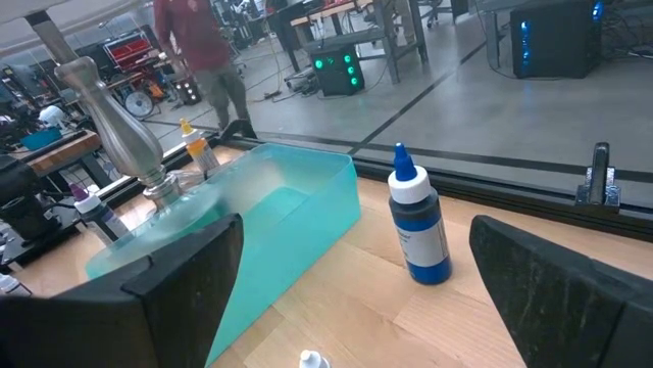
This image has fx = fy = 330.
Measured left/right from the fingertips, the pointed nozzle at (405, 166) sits 4.4 centimetres right.
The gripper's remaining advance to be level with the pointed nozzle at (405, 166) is 11.7 centimetres.
